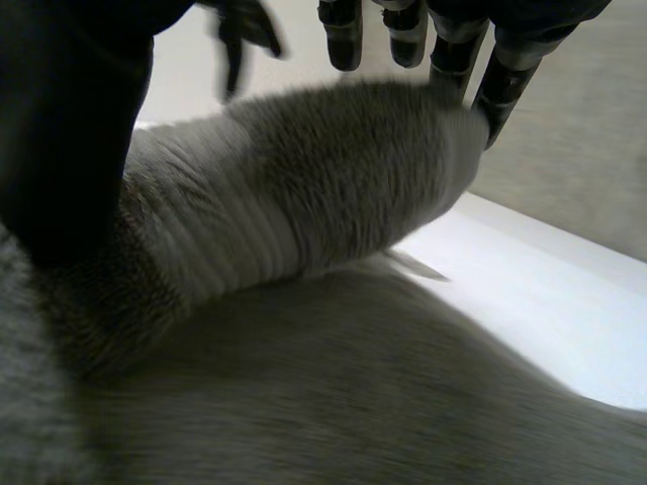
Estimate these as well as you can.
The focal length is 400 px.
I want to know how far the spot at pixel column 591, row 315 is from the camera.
0.299 metres
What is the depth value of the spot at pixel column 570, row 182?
0.553 metres
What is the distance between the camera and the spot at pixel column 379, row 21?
0.801 metres
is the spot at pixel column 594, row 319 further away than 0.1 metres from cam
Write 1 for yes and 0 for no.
1
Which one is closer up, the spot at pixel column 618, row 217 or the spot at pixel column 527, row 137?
the spot at pixel column 618, row 217
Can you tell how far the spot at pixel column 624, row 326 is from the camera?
0.293 metres
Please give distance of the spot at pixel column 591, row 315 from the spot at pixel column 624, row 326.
0.022 metres
